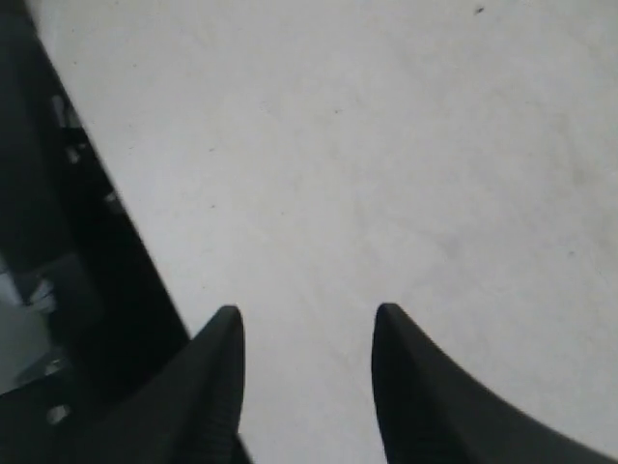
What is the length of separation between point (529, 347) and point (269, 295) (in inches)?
4.78

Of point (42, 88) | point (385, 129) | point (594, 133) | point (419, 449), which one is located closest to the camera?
point (419, 449)

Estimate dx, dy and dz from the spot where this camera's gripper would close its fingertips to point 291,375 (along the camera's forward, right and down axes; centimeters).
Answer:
(12.1, -0.8, 5.0)

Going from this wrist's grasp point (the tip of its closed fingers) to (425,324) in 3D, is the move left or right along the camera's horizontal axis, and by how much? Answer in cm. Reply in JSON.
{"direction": "right", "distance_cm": 5.0}

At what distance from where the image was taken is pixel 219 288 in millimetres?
263

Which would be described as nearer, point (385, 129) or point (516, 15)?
point (516, 15)

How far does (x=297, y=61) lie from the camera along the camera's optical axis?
22.4cm

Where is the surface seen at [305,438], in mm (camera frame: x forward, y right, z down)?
(239, -1, 113)

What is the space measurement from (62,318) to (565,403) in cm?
42.3

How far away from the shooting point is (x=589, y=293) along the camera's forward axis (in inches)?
6.70

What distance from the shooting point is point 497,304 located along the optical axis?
0.187m

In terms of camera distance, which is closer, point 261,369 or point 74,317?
point 261,369

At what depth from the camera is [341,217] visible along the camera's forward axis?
0.220 meters

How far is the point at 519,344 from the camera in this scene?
0.184 meters

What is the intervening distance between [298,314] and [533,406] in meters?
0.107

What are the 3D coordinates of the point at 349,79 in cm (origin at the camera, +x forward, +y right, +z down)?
(21.2, 1.8, -5.9)

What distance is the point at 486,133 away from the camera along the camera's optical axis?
184mm

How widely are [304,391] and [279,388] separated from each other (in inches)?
0.61

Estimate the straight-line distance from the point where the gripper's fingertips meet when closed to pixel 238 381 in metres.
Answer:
0.019

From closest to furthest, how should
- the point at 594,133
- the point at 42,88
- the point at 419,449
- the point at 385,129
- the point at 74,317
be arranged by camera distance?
the point at 419,449
the point at 594,133
the point at 385,129
the point at 42,88
the point at 74,317

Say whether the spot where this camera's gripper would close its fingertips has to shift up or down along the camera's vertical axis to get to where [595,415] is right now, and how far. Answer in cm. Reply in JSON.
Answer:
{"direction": "down", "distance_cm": 4.1}

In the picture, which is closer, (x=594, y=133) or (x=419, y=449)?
(x=419, y=449)

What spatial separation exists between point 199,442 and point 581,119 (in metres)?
0.159

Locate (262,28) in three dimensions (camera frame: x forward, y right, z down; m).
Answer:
(0.233, -0.022, -0.089)

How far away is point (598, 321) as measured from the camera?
169 mm

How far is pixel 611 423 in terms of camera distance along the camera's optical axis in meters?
0.169

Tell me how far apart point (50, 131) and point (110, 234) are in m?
0.102
